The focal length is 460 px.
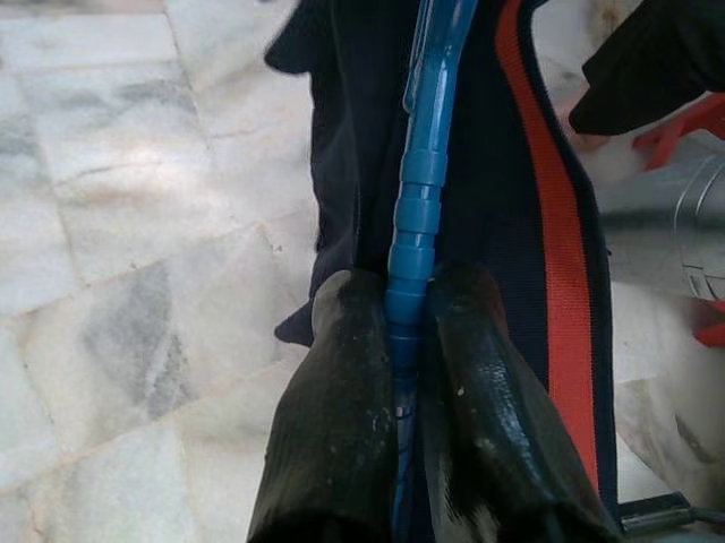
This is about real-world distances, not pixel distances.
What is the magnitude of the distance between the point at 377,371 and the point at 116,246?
84.2 cm

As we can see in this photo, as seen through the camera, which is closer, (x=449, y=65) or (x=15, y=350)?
(x=449, y=65)

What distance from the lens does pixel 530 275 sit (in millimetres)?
109

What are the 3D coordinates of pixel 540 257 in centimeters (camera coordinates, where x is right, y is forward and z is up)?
(4.2, 10.9, 0.4)

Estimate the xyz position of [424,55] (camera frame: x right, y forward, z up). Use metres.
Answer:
(0.012, 0.089, 0.043)

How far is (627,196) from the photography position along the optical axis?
1.138 ft

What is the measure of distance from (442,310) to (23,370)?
0.856 metres

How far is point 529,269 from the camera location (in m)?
0.109

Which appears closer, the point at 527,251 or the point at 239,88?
the point at 527,251

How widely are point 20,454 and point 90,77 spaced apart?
0.675m

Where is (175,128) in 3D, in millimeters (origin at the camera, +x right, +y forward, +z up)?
(-359, 852, 276)

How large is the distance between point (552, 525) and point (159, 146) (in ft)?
3.018

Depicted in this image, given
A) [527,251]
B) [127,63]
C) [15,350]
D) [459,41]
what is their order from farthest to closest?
[127,63] → [15,350] → [527,251] → [459,41]

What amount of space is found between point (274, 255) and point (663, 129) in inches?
32.32

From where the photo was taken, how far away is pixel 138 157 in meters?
0.829

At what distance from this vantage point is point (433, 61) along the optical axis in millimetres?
88

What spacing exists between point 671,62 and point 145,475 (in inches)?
36.32

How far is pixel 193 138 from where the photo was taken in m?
0.852

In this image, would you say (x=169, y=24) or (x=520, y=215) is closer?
(x=520, y=215)

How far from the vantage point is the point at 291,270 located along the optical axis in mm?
812

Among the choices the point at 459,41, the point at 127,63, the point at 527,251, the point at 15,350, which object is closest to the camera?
the point at 459,41

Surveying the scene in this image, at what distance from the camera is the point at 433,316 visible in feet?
0.259

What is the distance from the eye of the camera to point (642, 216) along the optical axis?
1.080ft
